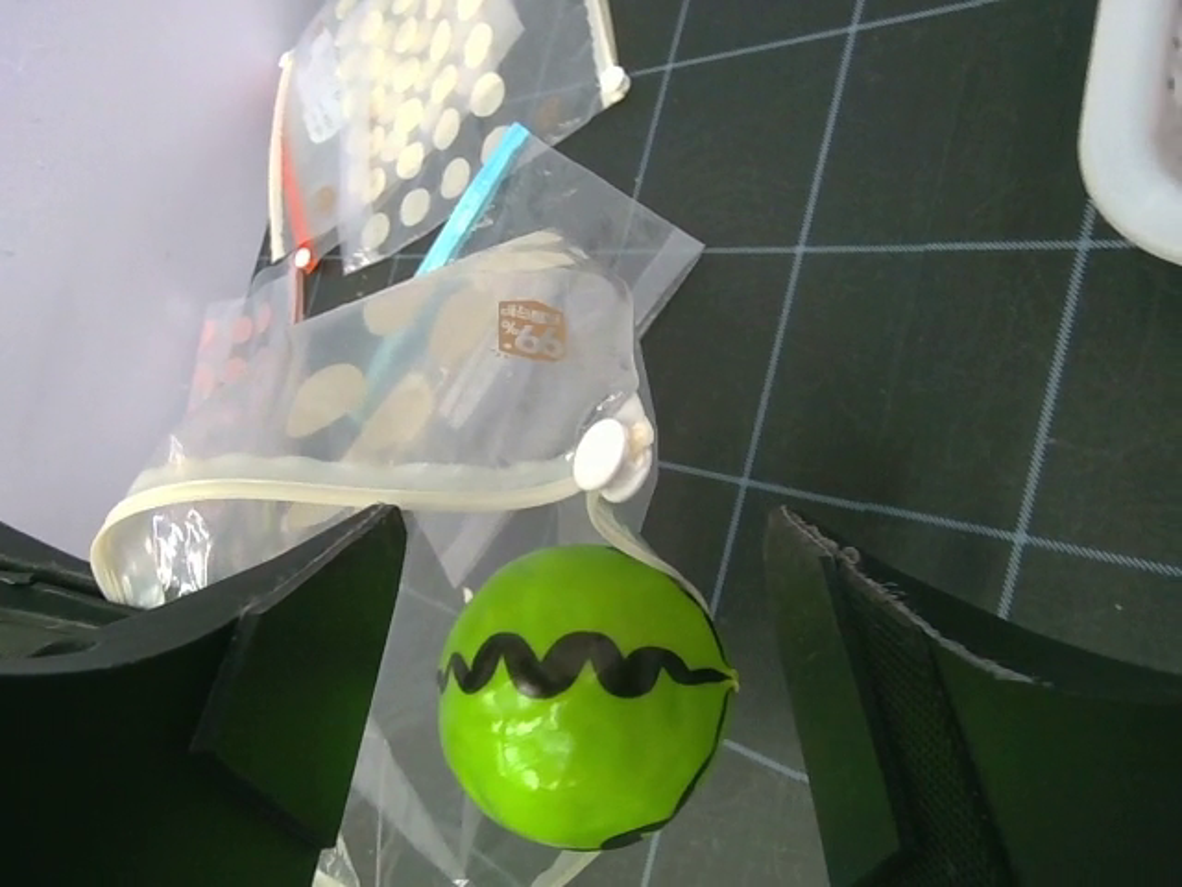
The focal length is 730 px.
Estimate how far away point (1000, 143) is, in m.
0.28
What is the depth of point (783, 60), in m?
0.35
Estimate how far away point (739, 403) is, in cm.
32.7
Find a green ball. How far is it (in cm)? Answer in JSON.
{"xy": [578, 717], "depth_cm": 16.7}
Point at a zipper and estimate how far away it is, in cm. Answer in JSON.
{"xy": [351, 496], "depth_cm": 15.2}
